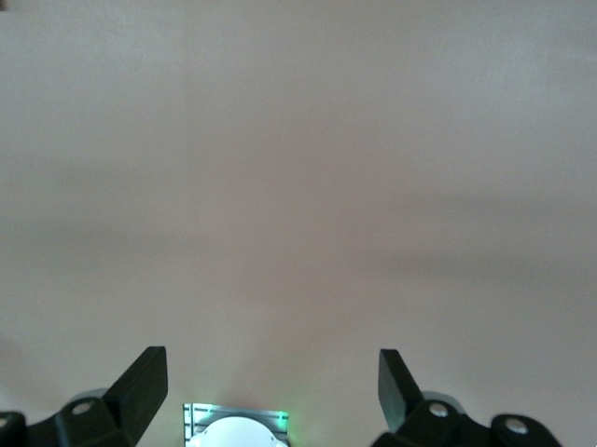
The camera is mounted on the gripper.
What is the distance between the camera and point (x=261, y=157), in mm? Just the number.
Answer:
513
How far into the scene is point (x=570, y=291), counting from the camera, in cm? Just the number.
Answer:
56.2
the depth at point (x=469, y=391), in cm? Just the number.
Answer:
63.2
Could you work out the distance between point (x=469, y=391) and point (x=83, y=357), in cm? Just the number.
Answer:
68.9
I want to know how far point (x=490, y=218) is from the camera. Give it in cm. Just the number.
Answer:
52.9
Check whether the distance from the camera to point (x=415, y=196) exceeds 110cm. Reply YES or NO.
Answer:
NO
